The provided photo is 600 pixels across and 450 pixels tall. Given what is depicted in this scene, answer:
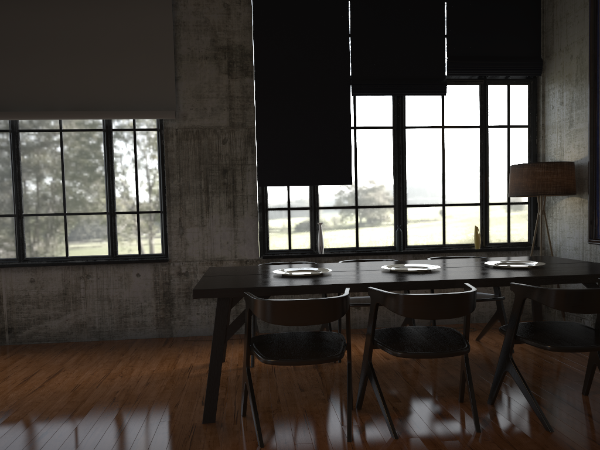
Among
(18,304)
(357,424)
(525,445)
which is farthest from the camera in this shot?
(18,304)

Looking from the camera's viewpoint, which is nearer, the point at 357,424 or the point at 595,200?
the point at 357,424

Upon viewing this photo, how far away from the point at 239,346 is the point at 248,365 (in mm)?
2354

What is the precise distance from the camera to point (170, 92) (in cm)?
640

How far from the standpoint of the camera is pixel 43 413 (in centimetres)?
413

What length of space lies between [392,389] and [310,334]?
3.39 ft

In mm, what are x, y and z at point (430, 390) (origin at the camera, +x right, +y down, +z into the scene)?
(1112, 1269, 4431)

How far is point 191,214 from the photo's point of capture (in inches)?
258

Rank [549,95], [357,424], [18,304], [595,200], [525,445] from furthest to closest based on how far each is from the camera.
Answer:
[549,95] → [18,304] → [595,200] → [357,424] → [525,445]

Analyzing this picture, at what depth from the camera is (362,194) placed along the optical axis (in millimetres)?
6855

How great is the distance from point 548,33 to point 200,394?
6.21 m

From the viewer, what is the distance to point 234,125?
6542 mm

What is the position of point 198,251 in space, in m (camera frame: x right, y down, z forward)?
(-1.28, 0.13, 6.58)

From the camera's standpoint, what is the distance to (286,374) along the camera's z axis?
195 inches

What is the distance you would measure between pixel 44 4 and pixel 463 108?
17.6 ft

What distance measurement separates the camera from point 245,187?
660 centimetres

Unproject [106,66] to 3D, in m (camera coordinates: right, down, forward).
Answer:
(-2.36, -2.13, 6.32)

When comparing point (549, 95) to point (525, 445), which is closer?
point (525, 445)

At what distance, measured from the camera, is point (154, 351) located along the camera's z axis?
5.92 metres

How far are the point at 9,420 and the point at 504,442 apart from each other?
3.63m

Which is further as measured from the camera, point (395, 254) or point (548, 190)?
point (395, 254)

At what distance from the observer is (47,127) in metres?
6.42

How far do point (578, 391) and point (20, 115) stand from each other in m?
6.52
